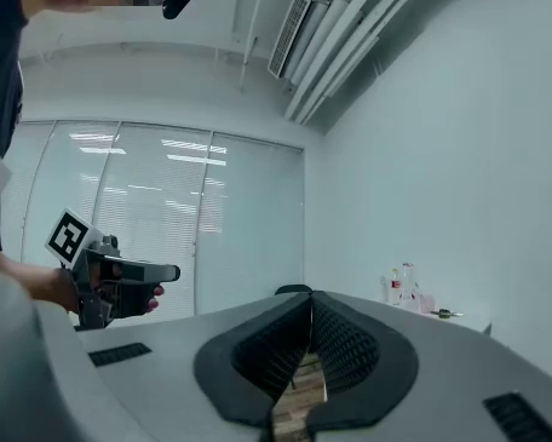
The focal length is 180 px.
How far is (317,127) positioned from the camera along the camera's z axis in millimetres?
2359

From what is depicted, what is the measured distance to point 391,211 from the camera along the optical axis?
1152 millimetres

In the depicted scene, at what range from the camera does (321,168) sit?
88.22 inches

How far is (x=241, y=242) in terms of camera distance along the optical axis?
1900 mm

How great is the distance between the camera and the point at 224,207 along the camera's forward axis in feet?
6.290

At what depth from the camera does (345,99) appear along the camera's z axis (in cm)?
183.4

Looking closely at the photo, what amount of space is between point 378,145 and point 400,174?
38.4cm

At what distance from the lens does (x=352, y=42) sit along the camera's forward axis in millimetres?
1054

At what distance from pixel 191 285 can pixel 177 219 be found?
64.3 centimetres

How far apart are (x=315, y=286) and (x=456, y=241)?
1.501 meters

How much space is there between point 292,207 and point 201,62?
2.479 meters

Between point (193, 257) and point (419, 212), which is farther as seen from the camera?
point (193, 257)

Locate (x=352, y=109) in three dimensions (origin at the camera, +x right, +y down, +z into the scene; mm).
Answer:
(822, -1245, 1689)

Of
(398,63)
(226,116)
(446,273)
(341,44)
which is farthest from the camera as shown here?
(226,116)

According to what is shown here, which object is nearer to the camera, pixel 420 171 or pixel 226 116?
pixel 420 171

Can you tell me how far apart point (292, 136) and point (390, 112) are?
132.6 centimetres

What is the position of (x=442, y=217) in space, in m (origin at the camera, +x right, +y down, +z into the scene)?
(0.914, 0.001, 0.761)

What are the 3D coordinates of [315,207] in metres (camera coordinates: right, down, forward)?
(0.461, -0.155, 2.120)

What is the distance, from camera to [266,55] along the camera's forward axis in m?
1.877

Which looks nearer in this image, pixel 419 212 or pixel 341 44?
pixel 419 212

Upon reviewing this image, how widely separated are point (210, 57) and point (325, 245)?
3123 millimetres

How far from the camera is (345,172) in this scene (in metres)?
1.778

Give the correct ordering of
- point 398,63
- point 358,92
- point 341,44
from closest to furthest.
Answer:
point 398,63 < point 341,44 < point 358,92
